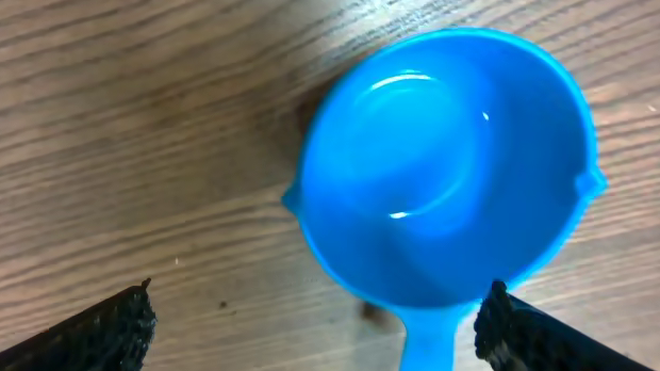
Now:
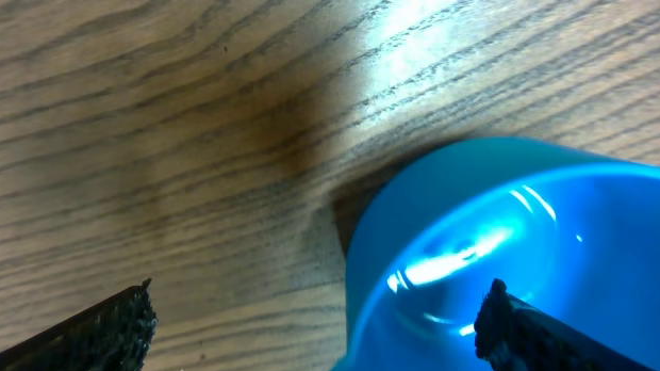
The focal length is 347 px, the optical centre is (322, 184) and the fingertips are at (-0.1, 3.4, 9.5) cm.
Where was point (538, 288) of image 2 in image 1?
[463, 176]
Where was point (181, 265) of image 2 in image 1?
[177, 163]
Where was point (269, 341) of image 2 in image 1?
[249, 232]
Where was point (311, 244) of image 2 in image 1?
[280, 145]
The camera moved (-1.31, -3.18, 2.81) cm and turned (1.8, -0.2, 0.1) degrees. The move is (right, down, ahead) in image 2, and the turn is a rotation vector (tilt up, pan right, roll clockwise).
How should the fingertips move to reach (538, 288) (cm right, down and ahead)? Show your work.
Match in image 1: (463, 176)
Lens distortion: small
Without the rotation = (463, 176) rotated by (-1.8, 0.2, -0.1) degrees = (464, 187)
Disparity in y = 187 − 288 = -101 px
Pixels from centre = 187 − 184 = 3 px
Depth = (focal length × move down − pixels from centre × move ahead) / disparity = (347 × (-3.18) − 3 × 2.81) / (-101) = (-1103.46 − 8.43) / (-101) = -1111.89 / (-101) = 11.0 cm
Right of the camera = (x − centre x) × depth / focal length = (538 − 322) × 11.0 / 347 = 6.8 cm
Down from the camera = (y − centre y) × depth / focal length = (288 − 184) × 11.0 / 347 = 3.3 cm
Offset = (right, down, depth) − fingertips = (6.8, 3.3, 11.0) − (-0.1, 3.4, 9.5) = (6.9, -0.1, 1.5) cm
Between the fingers? no
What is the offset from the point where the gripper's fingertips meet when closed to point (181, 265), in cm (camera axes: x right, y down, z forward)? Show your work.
Match in image 1: (177, 163)
Lens distortion: small
Without the rotation = (177, 163) rotated by (-1.8, 0.2, -0.1) degrees = (179, 174)
Disparity in y = 174 − 265 = -91 px
Pixels from centre = 174 − 184 = -10 px
Depth = (focal length × move down − pixels from centre × move ahead) / disparity = (347 × (-3.18) − (-10) × 2.81) / (-91) = (-1103.46 − (-28.1)) / (-91) = -1075.36 / (-91) = 11.8 cm
Right of the camera = (x − centre x) × depth / focal length = (181 − 322) × 11.8 / 347 = -4.8 cm
Down from the camera = (y − centre y) × depth / focal length = (265 − 184) × 11.8 / 347 = 2.8 cm
Offset = (right, down, depth) − fingertips = (-4.8, 2.8, 11.8) − (-0.1, 3.4, 9.5) = (-4.7, -0.6, 2.3) cm
Between the fingers? no
